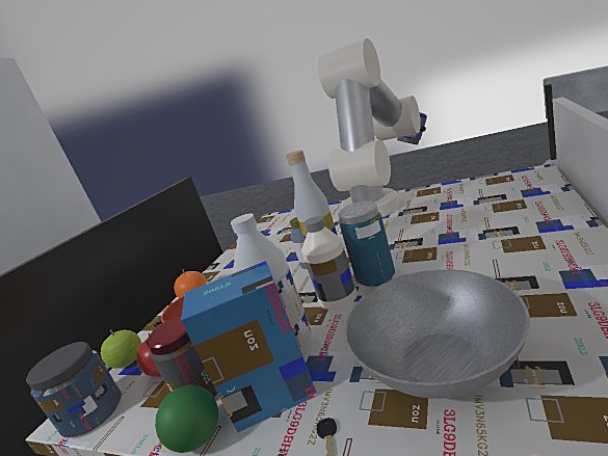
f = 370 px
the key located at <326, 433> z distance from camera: 15.0 in.
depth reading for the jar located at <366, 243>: 22.7 in.
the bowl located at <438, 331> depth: 18.2 in.
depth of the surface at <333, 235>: 22.3 in.
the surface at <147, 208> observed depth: 41.5 in.
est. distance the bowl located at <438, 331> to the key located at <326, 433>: 7.2 in.
